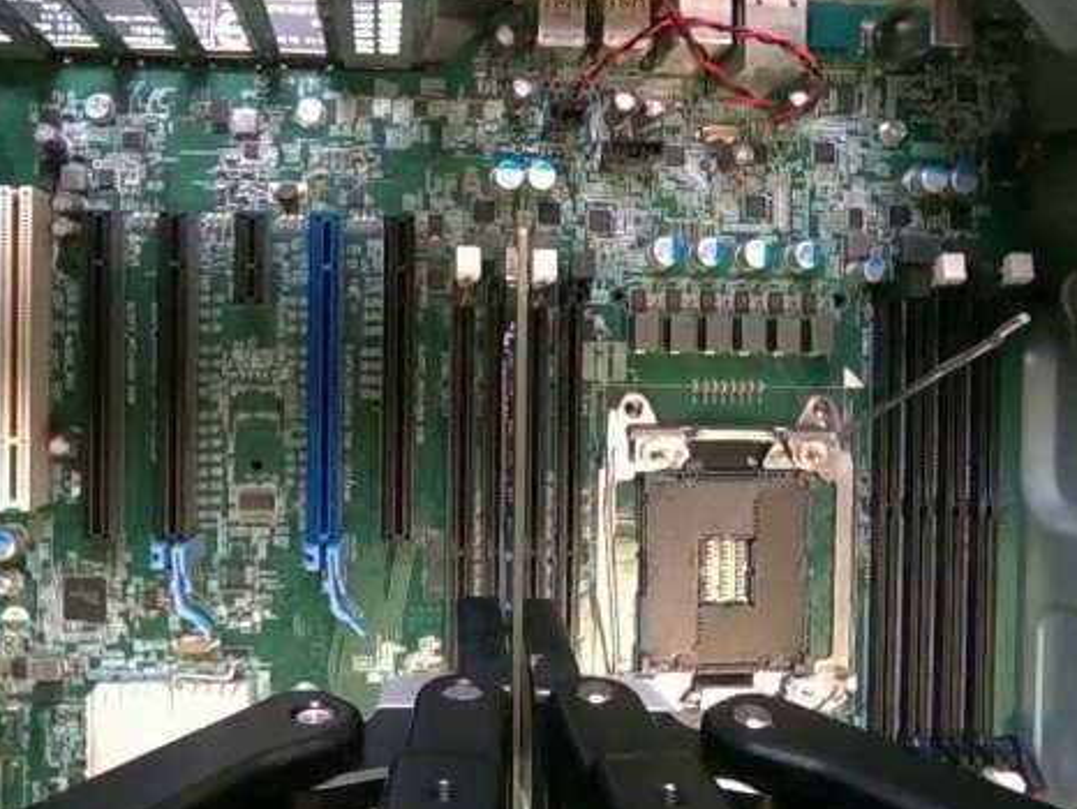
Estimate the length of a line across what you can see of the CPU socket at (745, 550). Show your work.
Real span ≈ 7.8 cm
Opposite edges: (593, 549), (855, 552)
Span in the image = √((855 - 593)² + (552 - 549)²) = 262 px
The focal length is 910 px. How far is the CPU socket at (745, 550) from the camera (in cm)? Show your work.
Distance from the camera = focal length × real span / span in the image = 910 × 7.8 / 262 = 27.1 cm
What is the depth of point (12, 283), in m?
0.24
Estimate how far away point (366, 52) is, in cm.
24.4
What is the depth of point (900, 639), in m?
0.27
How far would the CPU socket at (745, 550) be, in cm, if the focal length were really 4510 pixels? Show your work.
Distance from the camera = focal length × real span / span in the image = 4510 × 7.8 / 262 = 134.3 cm
